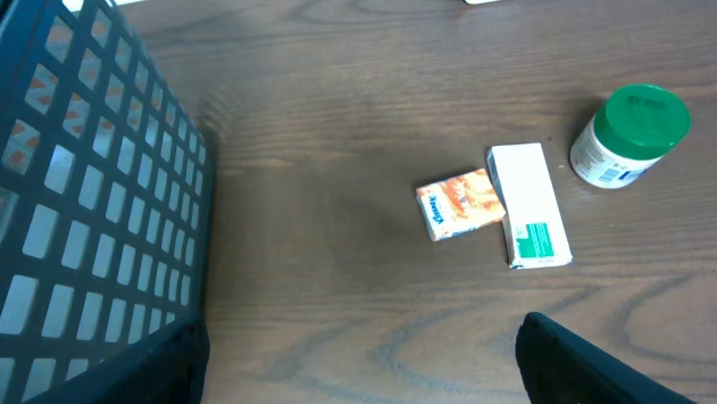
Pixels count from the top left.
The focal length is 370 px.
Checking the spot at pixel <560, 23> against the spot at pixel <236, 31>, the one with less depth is the spot at pixel <560, 23>.
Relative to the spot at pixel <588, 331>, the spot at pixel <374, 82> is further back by 14 centimeters.
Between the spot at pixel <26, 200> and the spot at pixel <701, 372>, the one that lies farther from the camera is the spot at pixel <701, 372>.
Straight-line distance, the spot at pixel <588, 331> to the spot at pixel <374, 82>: 35 centimeters.
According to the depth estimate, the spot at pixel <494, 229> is 37 centimeters from the camera.
